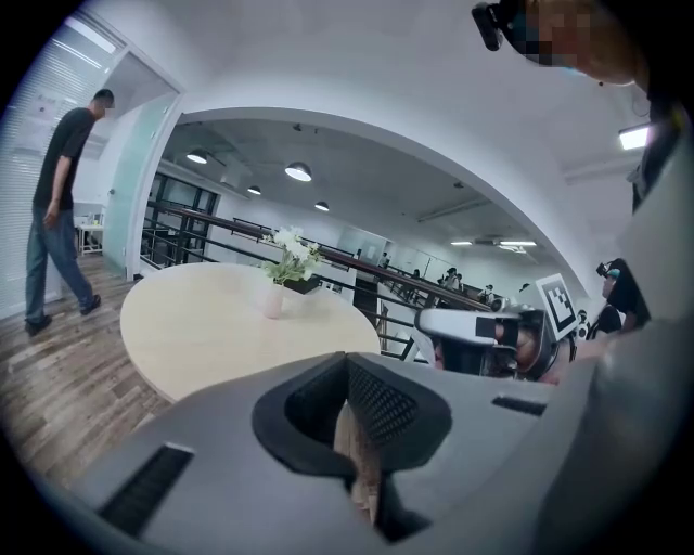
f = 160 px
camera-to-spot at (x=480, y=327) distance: 12.8 centimetres
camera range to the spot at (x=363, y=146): 274.3 centimetres
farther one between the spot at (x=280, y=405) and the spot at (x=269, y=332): The spot at (x=269, y=332)
